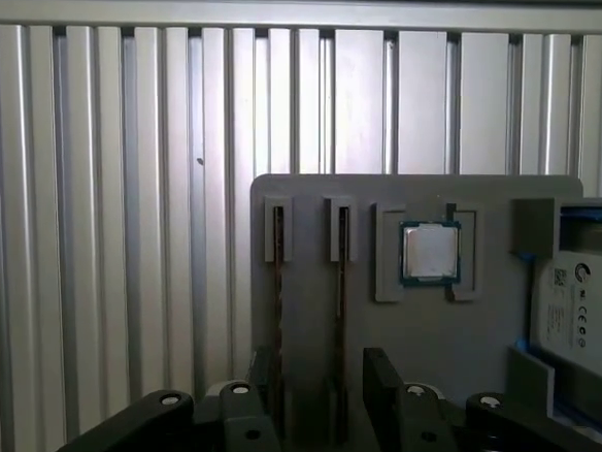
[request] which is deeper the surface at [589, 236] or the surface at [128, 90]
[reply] surface at [128, 90]
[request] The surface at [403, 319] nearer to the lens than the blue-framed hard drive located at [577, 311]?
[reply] No
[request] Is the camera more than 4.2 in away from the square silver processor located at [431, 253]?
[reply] Yes
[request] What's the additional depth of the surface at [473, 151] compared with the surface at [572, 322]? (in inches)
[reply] 1.6
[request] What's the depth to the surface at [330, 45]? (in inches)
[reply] 10.0
